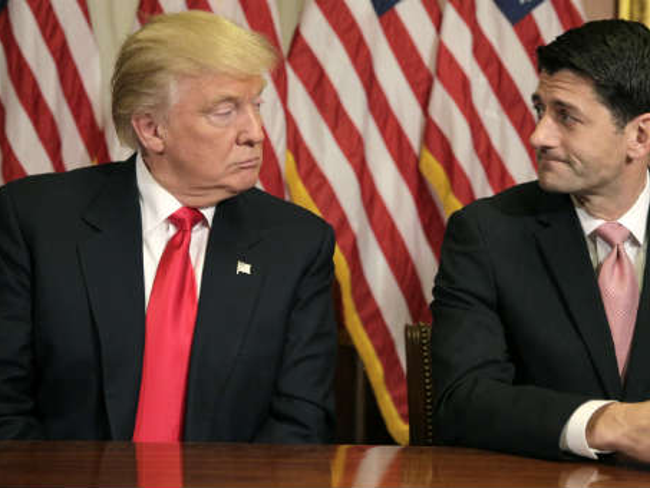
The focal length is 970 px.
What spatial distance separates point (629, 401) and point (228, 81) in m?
1.23

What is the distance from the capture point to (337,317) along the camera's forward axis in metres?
3.69

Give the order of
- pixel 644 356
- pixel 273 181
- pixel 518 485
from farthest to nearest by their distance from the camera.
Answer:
pixel 273 181
pixel 644 356
pixel 518 485

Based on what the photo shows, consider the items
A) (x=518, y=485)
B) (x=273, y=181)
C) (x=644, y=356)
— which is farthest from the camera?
(x=273, y=181)

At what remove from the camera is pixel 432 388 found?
2.40 metres

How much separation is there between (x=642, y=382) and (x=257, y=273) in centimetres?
97

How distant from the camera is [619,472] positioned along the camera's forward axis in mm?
1589

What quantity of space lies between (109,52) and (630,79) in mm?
2001

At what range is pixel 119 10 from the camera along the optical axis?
3510mm

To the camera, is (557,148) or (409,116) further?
(409,116)

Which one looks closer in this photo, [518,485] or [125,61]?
[518,485]

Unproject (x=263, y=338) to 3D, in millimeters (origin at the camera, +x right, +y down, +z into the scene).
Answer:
(-152, 233, 2418)

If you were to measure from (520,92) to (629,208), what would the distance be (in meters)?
1.15

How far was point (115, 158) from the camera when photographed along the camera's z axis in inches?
133

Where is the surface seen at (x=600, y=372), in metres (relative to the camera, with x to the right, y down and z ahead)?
(0.64, 0.30, 2.25)

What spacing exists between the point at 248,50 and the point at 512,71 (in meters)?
1.39

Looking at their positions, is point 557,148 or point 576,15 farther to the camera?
point 576,15

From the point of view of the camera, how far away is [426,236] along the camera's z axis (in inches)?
140

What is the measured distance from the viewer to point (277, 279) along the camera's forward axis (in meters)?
2.46

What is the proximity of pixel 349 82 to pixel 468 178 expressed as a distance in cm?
55

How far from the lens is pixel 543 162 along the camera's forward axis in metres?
2.40

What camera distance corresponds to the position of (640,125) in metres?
2.42

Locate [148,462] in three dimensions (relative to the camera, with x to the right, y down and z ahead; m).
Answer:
(-0.29, 0.36, 1.62)
